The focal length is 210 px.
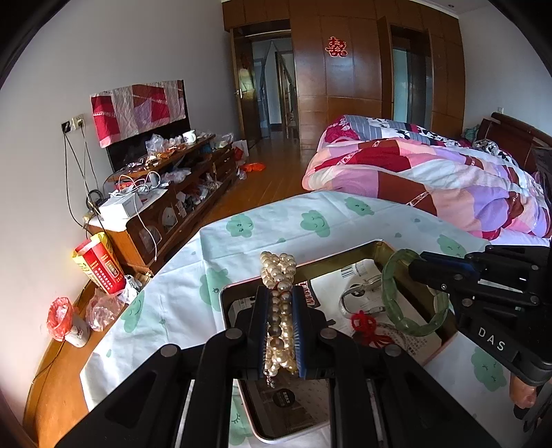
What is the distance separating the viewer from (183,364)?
0.064 metres

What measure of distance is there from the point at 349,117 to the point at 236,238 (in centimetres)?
166.5

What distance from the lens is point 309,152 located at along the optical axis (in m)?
2.838

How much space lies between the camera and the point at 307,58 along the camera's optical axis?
206.0 centimetres

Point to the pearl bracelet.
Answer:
[280, 276]

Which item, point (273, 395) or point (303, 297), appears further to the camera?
point (273, 395)

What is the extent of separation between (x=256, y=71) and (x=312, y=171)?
3.819 m

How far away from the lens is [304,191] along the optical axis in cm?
180.2

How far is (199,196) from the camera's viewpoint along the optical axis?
4.976 ft

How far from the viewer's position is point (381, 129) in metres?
1.079

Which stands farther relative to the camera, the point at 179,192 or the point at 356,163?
the point at 179,192

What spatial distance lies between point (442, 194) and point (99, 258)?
1509 mm

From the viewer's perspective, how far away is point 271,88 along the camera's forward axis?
374.7cm

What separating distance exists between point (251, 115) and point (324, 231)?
3.452 metres

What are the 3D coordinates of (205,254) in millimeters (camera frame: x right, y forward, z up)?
(-102, 287, -24)

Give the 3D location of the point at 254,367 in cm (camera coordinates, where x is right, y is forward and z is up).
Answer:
(-0.8, 6.5, -4.6)

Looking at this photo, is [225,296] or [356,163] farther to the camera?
[356,163]

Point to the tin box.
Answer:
(262, 281)

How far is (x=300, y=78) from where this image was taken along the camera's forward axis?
228.2 cm
